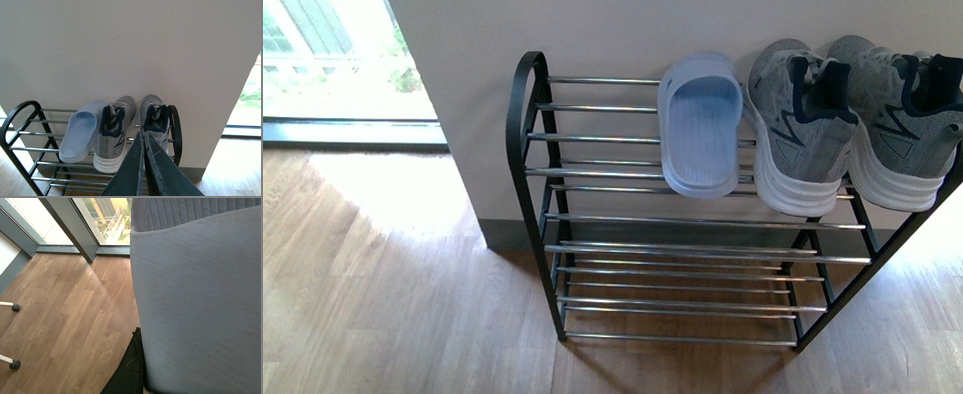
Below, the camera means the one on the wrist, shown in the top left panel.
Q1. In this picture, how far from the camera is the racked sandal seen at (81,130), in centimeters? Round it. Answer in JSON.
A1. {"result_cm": 48}

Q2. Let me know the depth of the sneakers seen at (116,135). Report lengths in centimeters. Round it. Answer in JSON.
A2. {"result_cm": 36}

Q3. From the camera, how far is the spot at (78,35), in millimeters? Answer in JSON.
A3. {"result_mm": 469}

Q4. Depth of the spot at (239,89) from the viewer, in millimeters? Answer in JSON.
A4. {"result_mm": 526}

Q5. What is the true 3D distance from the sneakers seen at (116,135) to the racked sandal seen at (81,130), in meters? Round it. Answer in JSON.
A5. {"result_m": 0.17}

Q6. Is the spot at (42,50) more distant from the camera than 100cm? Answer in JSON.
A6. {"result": false}

